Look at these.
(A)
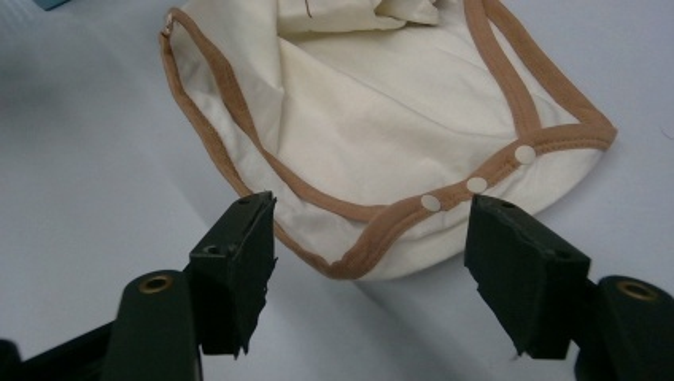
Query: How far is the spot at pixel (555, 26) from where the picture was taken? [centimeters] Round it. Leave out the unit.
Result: 22
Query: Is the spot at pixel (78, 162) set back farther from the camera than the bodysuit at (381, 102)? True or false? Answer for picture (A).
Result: True
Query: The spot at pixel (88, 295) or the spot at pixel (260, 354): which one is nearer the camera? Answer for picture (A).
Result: spot at pixel (260, 354)
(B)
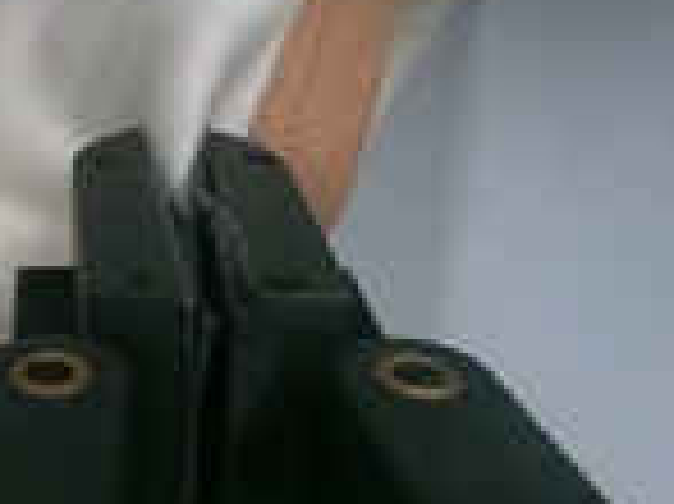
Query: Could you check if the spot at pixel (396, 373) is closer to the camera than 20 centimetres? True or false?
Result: True
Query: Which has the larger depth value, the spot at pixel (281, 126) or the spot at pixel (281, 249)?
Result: spot at pixel (281, 126)
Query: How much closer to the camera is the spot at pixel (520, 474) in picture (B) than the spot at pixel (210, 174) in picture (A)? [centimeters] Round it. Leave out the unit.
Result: 12
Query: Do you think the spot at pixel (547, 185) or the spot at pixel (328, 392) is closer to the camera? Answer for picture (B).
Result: spot at pixel (328, 392)
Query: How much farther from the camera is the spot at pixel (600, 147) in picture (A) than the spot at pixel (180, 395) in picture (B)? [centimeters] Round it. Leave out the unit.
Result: 8
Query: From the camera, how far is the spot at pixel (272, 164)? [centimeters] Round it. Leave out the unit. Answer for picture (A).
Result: 18
